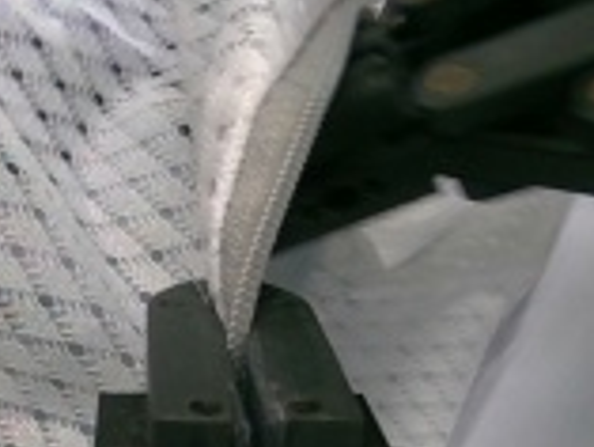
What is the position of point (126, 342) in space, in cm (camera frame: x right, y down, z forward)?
(-2.6, 1.8, 12.4)

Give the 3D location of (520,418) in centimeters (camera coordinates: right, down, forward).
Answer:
(4.7, 4.3, 18.8)

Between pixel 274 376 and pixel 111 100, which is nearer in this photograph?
pixel 274 376

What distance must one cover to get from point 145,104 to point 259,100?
0.132 ft

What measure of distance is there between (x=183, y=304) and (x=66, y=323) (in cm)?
3.1

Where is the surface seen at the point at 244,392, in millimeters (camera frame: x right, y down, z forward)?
(-6, 18, 88)

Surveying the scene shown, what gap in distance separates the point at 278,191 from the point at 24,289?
4.4 cm

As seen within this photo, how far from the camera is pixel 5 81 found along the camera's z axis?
13.8 centimetres

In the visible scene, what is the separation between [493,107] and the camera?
11.2 cm

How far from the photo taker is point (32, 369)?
12.3 centimetres

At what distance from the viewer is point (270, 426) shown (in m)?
0.076

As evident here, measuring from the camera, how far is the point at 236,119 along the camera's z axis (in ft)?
0.350

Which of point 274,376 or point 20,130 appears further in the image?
point 20,130

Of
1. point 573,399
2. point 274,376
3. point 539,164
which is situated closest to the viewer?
point 274,376

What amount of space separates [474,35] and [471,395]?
0.285 feet

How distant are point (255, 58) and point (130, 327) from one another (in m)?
0.044

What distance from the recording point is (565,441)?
7.29 inches

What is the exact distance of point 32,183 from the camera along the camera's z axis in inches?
5.12

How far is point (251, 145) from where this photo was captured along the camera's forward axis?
10.3 cm

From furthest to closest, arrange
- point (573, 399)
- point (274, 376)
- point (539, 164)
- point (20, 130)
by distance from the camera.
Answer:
1. point (573, 399)
2. point (20, 130)
3. point (539, 164)
4. point (274, 376)

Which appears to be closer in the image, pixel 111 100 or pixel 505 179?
pixel 505 179

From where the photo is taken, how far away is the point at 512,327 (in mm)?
204
